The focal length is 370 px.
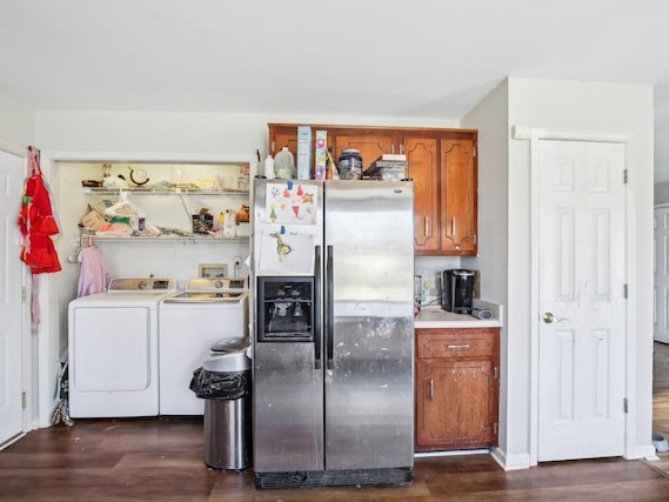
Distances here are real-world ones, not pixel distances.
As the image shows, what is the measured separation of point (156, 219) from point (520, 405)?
357cm

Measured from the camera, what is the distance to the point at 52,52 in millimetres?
2082

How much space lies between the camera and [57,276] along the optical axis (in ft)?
9.94

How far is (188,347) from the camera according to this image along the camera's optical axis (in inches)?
120

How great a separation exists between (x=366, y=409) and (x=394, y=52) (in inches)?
82.1

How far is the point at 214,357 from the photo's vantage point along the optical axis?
2.42 meters

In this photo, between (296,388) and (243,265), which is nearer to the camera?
(296,388)

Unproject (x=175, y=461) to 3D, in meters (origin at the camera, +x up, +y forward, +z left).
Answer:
(-1.40, 2.46, 1.06)

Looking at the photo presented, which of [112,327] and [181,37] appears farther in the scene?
[112,327]

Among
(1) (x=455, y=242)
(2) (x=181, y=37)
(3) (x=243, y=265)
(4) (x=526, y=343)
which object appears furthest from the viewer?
(3) (x=243, y=265)

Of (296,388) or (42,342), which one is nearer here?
(296,388)

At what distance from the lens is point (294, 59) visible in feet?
7.08

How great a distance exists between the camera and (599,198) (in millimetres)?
2454

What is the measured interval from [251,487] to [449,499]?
115 centimetres

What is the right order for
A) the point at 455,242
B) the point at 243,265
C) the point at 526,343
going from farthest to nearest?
the point at 243,265 → the point at 455,242 → the point at 526,343

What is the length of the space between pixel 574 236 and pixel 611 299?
49 cm

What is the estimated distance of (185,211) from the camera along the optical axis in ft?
12.3

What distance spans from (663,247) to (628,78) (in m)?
4.51

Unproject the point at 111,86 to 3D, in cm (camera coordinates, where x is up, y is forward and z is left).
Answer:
(112, 250, 152)

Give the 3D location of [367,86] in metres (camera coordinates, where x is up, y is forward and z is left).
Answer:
(1.11, 2.49, -0.22)

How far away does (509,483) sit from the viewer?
7.25 feet

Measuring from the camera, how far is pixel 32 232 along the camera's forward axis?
2.75m

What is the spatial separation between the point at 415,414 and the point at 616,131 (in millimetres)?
2324
